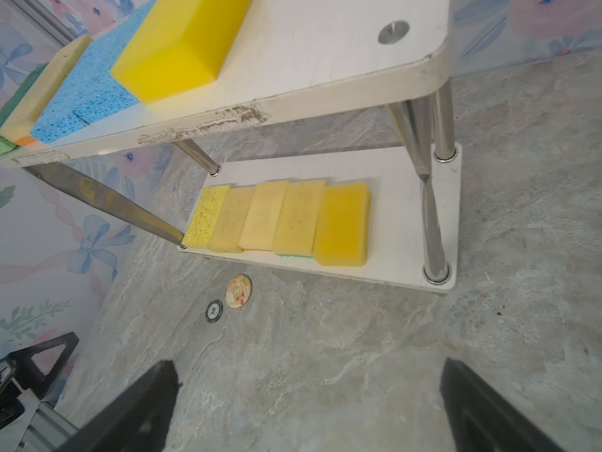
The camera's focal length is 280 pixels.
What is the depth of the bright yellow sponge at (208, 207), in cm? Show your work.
Physical size ≈ 12.3 cm
Edges: (193, 247), (217, 185)
Size in the image = √((217 - 193)² + (247 - 185)²) = 66 px
Depth = focal length × physical size / size in the image = 280 × 12.3 / 66 = 52.2 cm
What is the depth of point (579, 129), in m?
0.392
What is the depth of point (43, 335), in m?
0.645
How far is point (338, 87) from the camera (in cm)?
11.3
